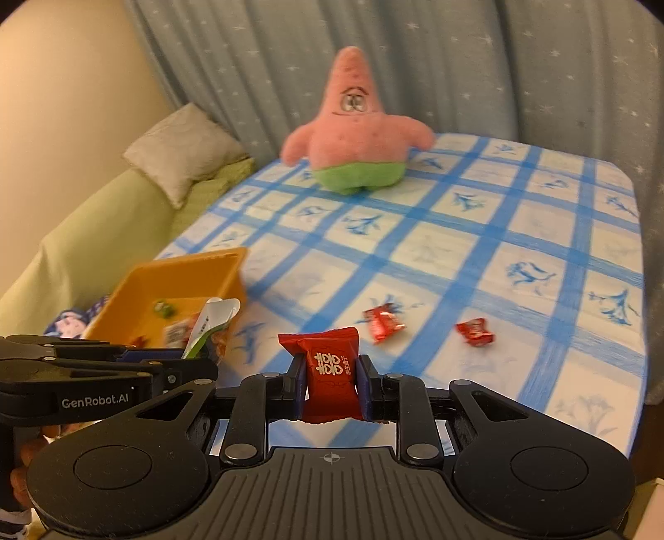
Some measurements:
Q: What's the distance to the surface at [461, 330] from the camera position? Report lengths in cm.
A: ~28 centimetres
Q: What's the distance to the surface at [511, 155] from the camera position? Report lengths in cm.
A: ~48 centimetres
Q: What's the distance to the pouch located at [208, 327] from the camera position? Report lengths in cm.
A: ~20 centimetres
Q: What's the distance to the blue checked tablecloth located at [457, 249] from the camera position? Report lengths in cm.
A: ~36 centimetres
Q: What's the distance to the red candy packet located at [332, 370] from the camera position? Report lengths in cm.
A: ~13 centimetres
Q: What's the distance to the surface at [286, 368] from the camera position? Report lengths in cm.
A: ~32 centimetres
